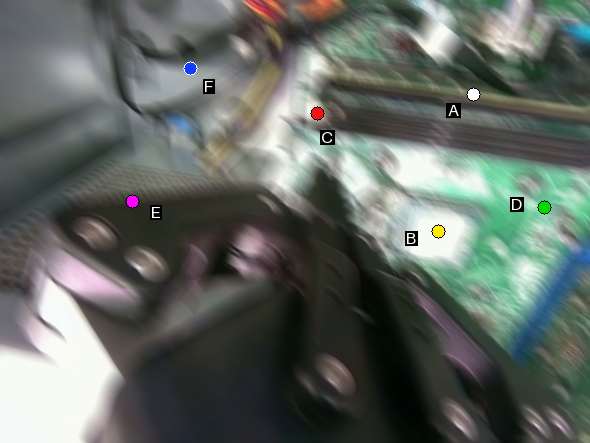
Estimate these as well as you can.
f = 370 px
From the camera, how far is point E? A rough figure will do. 83 mm
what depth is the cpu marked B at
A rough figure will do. 204 mm
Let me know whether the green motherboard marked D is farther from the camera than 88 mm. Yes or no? Yes
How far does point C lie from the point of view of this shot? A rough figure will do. 173 mm
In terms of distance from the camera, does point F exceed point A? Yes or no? Yes
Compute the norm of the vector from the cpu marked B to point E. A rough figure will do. 169 mm
